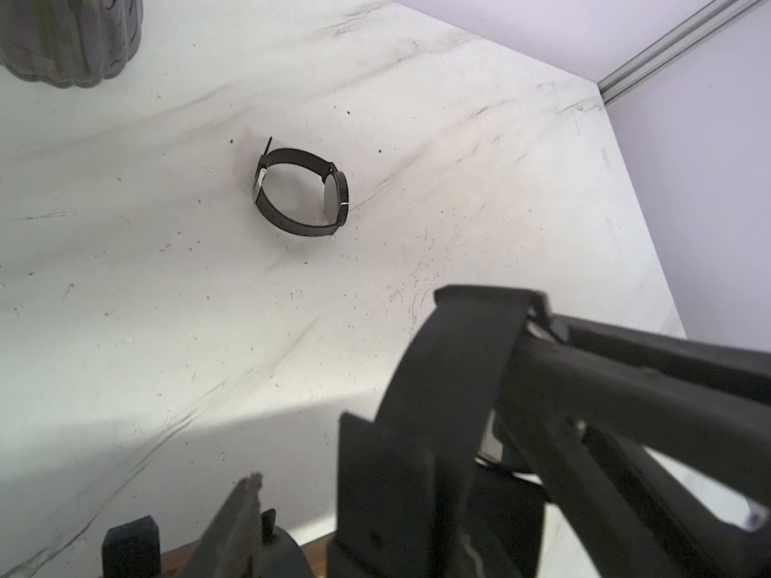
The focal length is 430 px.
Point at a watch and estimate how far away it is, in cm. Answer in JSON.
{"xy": [300, 158], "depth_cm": 33.1}
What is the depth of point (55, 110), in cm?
27.0
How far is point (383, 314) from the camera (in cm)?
34.6
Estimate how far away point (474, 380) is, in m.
0.08
